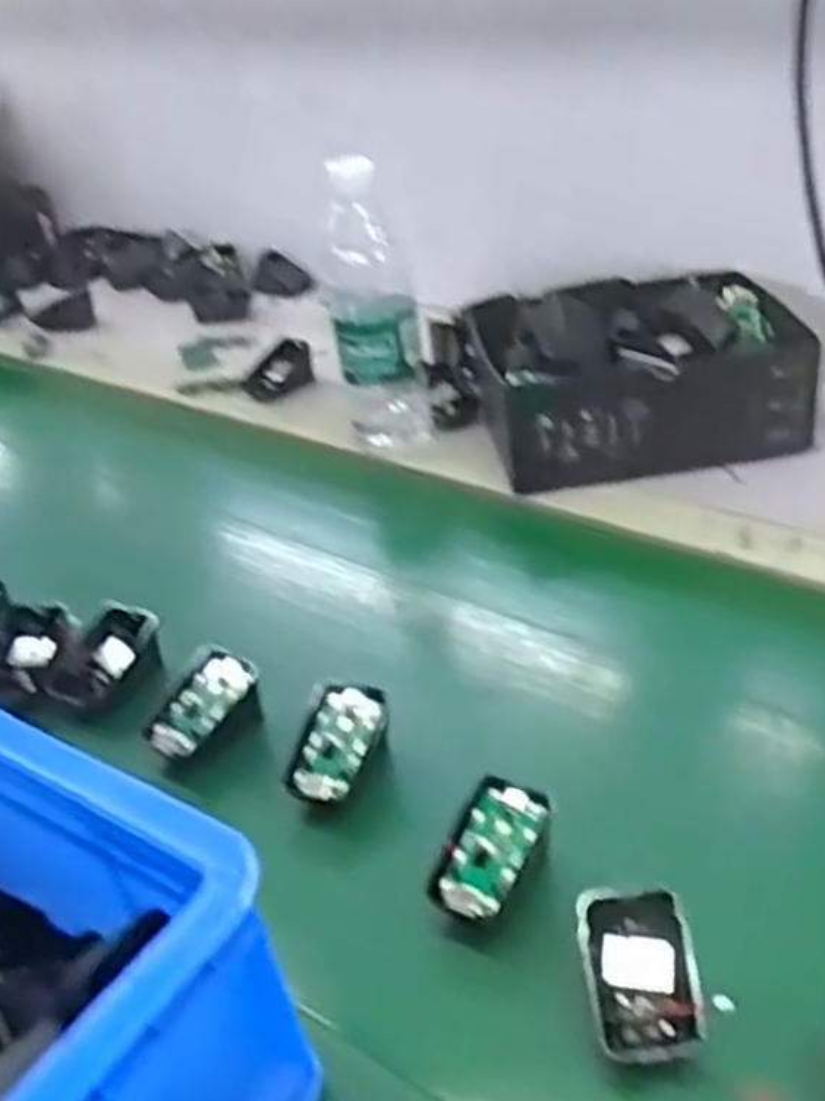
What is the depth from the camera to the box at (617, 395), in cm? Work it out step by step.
Edge pixels: (479, 400), (819, 350)
Real span parallel to the image plane ≈ 26.7 cm
Span in pixels = √((819 - 479)² + (400 - 350)²) = 344 px
Focal length ≈ 1100 px
Distance from the camera = focal length · real span / span in pixels = 1100 · 26.7 / 344 = 85.4 cm
